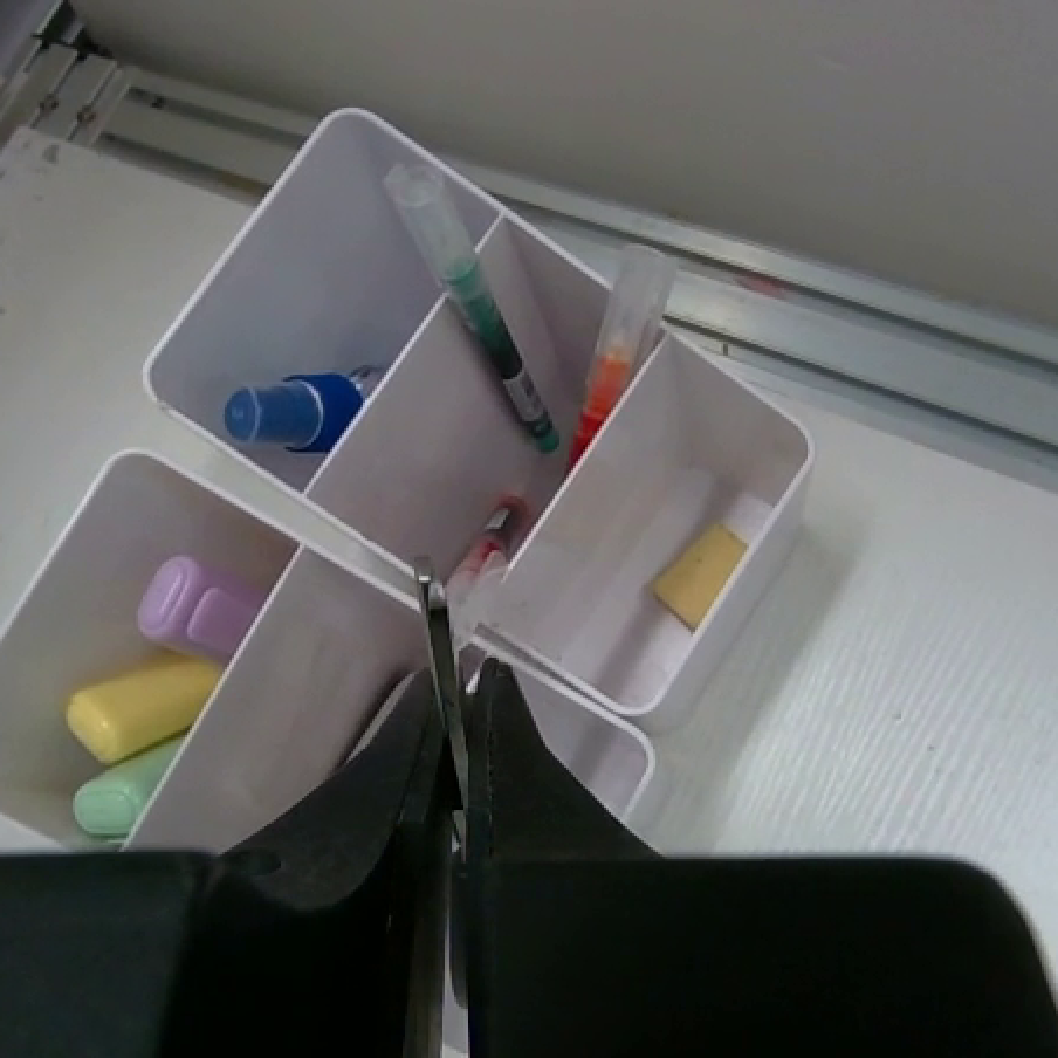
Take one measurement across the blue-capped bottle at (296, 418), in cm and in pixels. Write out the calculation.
Real span ≈ 2.0 cm
Edge pixels: (296, 375), (296, 450)
Span in pixels = 450 - 375 = 75 px
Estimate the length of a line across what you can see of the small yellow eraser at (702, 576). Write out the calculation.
Real span ≈ 3.3 cm
Edge pixels: (669, 610), (740, 539)
Span in pixels = √((740 - 669)² + (610 - 539)²) = 100 px
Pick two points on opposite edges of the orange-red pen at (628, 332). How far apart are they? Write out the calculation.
Real span ≈ 4.9 cm
Edge pixels: (601, 426), (652, 251)
Span in pixels = √((652 - 601)² + (426 - 251)²) = 182 px
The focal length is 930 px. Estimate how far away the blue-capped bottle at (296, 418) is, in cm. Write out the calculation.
Depth = focal length × real span / span in pixels = 930 × 2.0 / 75 = 24.8 cm
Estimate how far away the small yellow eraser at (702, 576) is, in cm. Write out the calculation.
Depth = focal length × real span / span in pixels = 930 × 3.3 / 100 = 30.7 cm
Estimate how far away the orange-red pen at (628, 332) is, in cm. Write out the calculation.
Depth = focal length × real span / span in pixels = 930 × 4.9 / 182 = 25.0 cm
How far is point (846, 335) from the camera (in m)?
0.348
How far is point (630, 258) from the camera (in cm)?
23.6
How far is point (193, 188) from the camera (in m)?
0.431
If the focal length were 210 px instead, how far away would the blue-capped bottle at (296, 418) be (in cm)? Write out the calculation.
Depth = focal length × real span / span in pixels = 210 × 2.0 / 75 = 5.6 cm
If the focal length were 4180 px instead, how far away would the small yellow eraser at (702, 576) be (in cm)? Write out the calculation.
Depth = focal length × real span / span in pixels = 4180 × 3.3 / 100 = 137.9 cm
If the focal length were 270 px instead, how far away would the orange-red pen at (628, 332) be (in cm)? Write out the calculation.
Depth = focal length × real span / span in pixels = 270 × 4.9 / 182 = 7.3 cm
